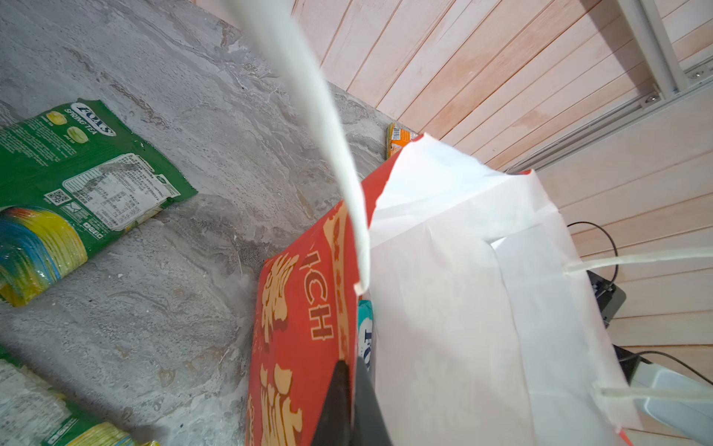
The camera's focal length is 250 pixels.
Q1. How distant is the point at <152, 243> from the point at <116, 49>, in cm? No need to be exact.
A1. 25 centimetres

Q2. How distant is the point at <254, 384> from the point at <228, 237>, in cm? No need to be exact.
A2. 17 centimetres

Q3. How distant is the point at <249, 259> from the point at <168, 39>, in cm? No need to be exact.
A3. 32 centimetres

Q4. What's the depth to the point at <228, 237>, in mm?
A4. 310 millimetres

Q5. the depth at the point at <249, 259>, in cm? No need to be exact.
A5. 31 centimetres

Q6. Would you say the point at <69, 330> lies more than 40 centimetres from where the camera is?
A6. Nope

